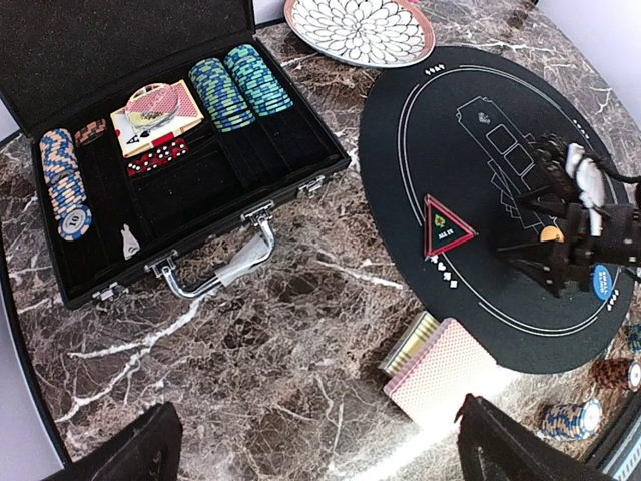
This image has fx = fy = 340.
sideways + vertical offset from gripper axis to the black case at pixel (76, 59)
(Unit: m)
0.248 m left, 0.153 m up
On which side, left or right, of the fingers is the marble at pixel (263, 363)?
left
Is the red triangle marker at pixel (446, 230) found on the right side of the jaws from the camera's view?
yes
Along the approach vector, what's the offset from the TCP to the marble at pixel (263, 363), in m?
0.153 m
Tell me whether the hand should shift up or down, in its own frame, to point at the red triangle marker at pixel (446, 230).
down
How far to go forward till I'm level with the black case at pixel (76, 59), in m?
0.253 m
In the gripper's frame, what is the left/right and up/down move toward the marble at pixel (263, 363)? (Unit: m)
0.045 m left, 0.123 m down
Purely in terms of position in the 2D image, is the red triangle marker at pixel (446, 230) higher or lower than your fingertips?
higher
